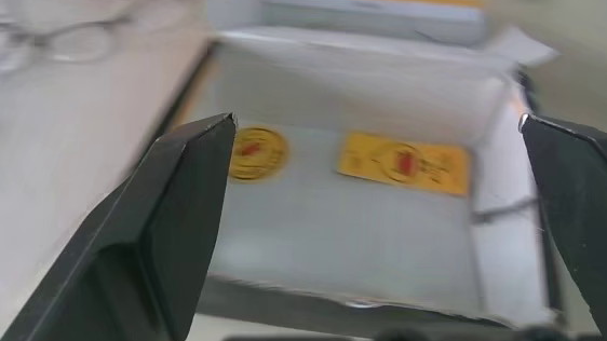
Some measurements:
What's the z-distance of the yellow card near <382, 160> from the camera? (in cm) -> The yellow card near <382, 160> sits about 25.1 centimetres away.
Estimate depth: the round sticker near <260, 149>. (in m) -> I'd estimate 0.251 metres.
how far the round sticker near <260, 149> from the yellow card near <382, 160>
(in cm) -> approx 7.2 centimetres
